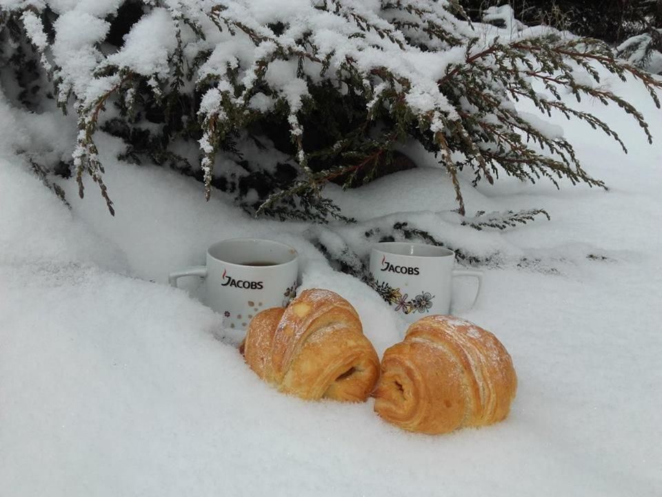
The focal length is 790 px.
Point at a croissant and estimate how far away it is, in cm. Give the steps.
Pixel: (445, 377)
Endpoints: (375, 390), (512, 368)
Size in the image = sqrt((512 - 375)^2 + (390 - 368)^2) = 139 px
Actual size: about 10.1 cm
Distance = focal length * actual size / size in the image = 790 * 10.1 / 139 = 57.4 cm
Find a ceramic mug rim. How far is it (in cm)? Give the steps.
Pixel: (259, 240)
Endpoints: (207, 250), (298, 255)
Size in the image = sqrt((298 - 207)^2 + (255 - 250)^2) = 91 px
Actual size: about 8.6 cm
Distance = focal length * actual size / size in the image = 790 * 8.6 / 91 = 74.7 cm
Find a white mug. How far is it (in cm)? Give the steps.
Pixel: (245, 278)
Endpoints: (172, 285), (297, 270)
Size in the image = sqrt((297 - 172)^2 + (285 - 270)^2) = 126 px
Actual size: about 11.2 cm
Distance = focal length * actual size / size in the image = 790 * 11.2 / 126 = 70.2 cm
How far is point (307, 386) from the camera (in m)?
0.58
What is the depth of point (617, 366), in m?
0.69
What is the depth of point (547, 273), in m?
0.84
